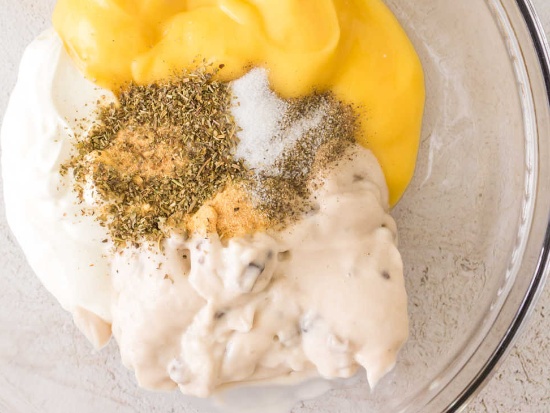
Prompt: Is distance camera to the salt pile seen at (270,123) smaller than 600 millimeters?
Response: Yes.

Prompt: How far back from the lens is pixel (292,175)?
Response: It's about 314 millimeters away.

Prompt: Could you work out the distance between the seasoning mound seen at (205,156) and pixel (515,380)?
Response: That's roughly 180 millimeters.

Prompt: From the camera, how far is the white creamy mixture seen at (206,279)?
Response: Close to 306 millimeters.

